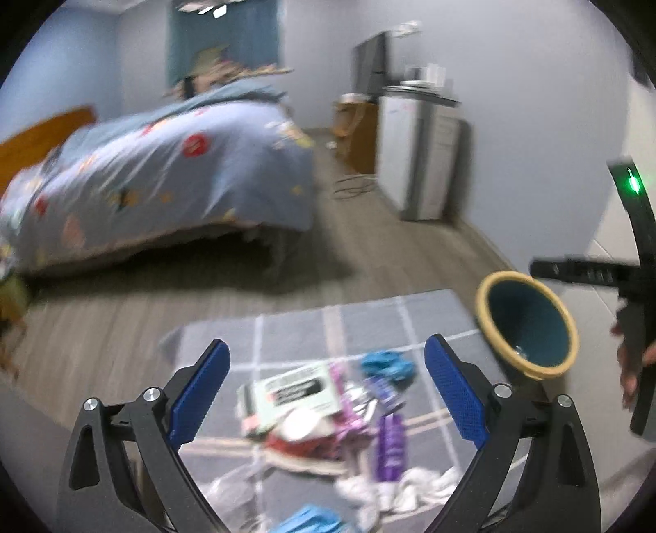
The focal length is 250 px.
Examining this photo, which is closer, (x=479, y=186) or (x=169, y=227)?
(x=169, y=227)

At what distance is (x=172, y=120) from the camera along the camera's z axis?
0.626m

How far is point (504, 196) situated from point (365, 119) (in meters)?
0.992

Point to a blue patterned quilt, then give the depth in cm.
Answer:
(163,175), 59.6 cm

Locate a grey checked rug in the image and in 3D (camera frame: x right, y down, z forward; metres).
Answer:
[368, 315], at (0.068, 0.075, 0.423)

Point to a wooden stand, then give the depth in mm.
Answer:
(356, 131), 1409 mm

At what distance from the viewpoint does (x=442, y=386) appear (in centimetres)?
9.1

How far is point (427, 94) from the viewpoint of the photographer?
766 millimetres

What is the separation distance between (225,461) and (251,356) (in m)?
0.167

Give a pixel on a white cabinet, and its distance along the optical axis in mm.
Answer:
[418, 156], 935 mm

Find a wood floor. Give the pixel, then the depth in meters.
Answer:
[368, 245], 0.979 meters

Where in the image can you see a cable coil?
(353, 187)

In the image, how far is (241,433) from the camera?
10.45 inches

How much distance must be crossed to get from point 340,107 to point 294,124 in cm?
158.0

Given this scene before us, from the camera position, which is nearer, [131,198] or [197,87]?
[131,198]

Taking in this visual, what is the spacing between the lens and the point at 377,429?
27.8 cm

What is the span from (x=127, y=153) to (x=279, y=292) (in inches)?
27.79

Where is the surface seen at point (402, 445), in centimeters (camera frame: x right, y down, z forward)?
(8.6, 20.5, 23.7)

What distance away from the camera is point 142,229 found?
663mm

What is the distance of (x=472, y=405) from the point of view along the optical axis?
0.066 m

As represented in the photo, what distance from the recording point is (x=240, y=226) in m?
0.688

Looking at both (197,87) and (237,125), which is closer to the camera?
(237,125)

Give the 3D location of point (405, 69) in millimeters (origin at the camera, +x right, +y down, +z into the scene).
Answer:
(433, -1142, 1041)
